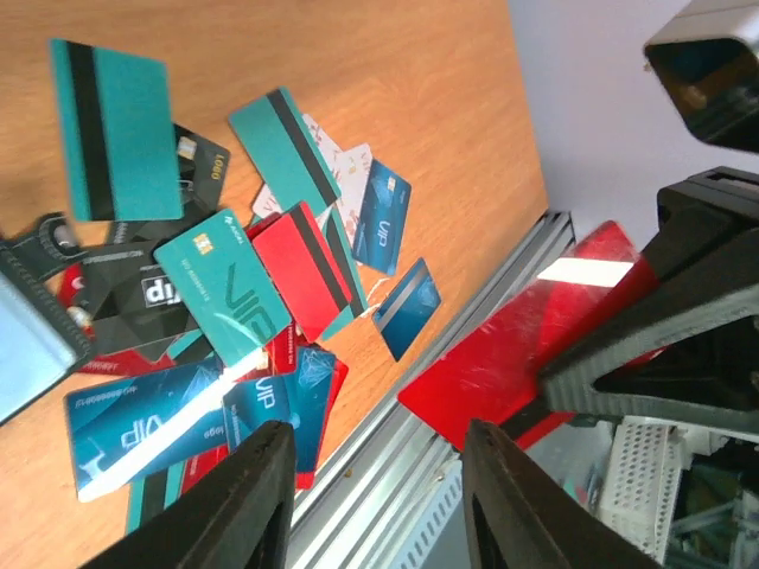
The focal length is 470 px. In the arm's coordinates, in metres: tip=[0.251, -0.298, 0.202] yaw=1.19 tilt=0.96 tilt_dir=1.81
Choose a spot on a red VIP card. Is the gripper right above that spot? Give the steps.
Red VIP card: at (293, 251)
Spot straight below the gripper: (81, 360)
Gap right in the picture ≈ 0.125 m
Gap up in the picture ≈ 0.063 m
Picture right, in the arm's axes = (cos(yaw), sin(yaw)) = (cos(1.19), sin(1.19)) = (0.372, 0.928)
Picture up, in the arm's axes = (-sin(yaw), cos(yaw)) = (-0.928, 0.372)
Move = gap right * picture right + gap up * picture up = 0.125 * (0.372, 0.928) + 0.063 * (-0.928, 0.372) = (-0.012, 0.139) m
Target = tip + move = (0.251, -0.298) + (-0.012, 0.139) = (0.239, -0.159) m
Distance to move = sqrt((-0.012)^2 + 0.139^2) = 0.140 m
Lined up (within 0.02 m)? 0.140 >= 0.02, so no
